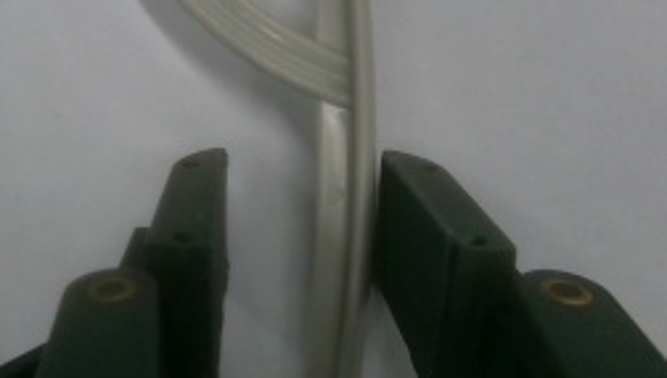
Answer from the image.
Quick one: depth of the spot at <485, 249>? 2.8 in
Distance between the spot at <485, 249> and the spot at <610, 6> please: 3.2 in
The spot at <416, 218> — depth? 3.2 in
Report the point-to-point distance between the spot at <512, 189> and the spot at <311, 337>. 1.9 in
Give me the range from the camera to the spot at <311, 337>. 4.3 in
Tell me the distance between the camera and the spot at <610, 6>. 4.9 in
